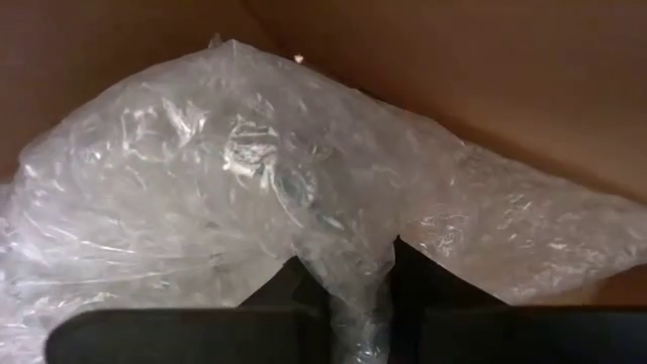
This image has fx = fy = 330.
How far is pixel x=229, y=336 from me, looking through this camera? 3.2 centimeters.
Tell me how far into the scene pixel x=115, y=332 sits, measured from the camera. 3.2 centimeters.
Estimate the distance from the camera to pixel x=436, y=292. 6.1 centimeters.
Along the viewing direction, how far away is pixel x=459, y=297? 6.1 centimeters.
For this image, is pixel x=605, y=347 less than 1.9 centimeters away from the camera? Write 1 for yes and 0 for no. 0
